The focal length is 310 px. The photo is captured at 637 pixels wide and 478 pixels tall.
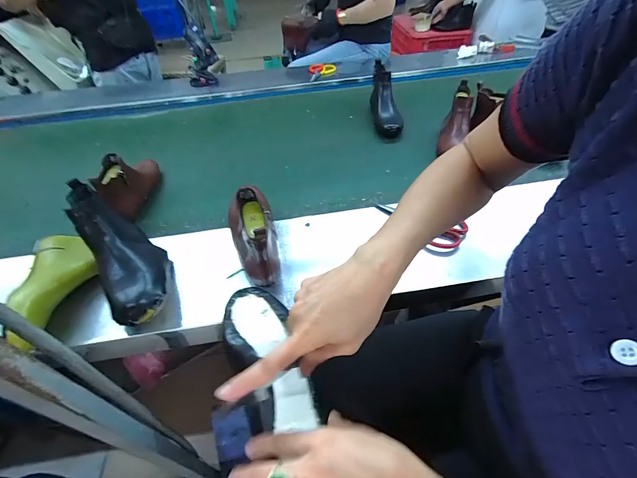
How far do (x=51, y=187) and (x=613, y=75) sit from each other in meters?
1.16

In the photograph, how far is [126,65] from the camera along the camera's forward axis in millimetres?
1468

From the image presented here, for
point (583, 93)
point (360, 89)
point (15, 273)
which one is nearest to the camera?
point (583, 93)

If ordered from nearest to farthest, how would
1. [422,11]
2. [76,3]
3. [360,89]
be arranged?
[360,89], [76,3], [422,11]

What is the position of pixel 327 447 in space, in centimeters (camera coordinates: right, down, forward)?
(0.7, 15.5, 23.3)

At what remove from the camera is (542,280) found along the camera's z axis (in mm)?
194

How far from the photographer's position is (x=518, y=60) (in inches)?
50.74

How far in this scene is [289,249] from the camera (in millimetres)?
638

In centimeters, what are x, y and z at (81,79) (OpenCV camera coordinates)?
(-116.2, -78.2, 153.3)

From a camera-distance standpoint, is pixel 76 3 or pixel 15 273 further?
pixel 76 3

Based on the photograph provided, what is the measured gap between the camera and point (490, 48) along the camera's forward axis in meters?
1.31

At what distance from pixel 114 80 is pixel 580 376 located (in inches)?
71.14

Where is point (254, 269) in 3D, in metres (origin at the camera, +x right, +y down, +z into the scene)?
(-0.112, 0.054, 0.550)

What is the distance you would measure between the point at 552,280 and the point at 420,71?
1.32 metres

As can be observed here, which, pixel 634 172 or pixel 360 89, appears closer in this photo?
pixel 634 172

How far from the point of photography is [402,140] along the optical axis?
982 millimetres

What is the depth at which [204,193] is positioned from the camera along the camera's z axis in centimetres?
88.7

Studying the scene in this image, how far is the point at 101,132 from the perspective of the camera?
1083mm

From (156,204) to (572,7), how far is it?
2.14m

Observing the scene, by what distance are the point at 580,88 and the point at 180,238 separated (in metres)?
0.68

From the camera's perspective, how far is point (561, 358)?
0.590ft

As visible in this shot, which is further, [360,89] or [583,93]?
[360,89]

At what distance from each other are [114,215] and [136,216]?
22.3 cm
